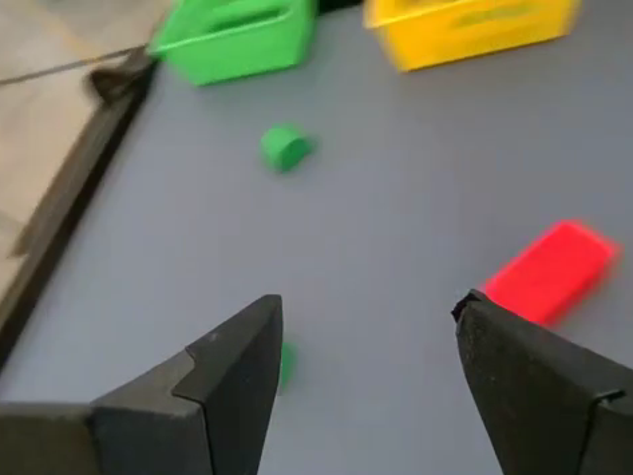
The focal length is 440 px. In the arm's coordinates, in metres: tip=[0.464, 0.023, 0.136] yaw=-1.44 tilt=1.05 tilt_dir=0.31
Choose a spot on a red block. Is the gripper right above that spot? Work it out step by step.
Red block: at (549, 270)
Where the gripper would land: (433, 448)
Offset right in the image ≈ 0.069 m
Offset up in the image ≈ 0.066 m
Image right, in the arm's axes = (cos(yaw), sin(yaw)) = (cos(-1.44), sin(-1.44)) = (0.130, -0.991)
Image up, in the arm's axes = (-sin(yaw), cos(yaw)) = (0.991, 0.130)
Move = offset right × image right + offset up × image up = 0.069 × (0.130, -0.991) + 0.066 × (0.991, 0.130) = (0.074, -0.060) m
New position = tip + move = (0.464, 0.023) + (0.074, -0.060) = (0.538, -0.037) m
Distance to move = √(0.074² + (-0.060)²) = 0.095 m
Lined up (within 0.02 m)? 0.095 ≥ 0.02, so no
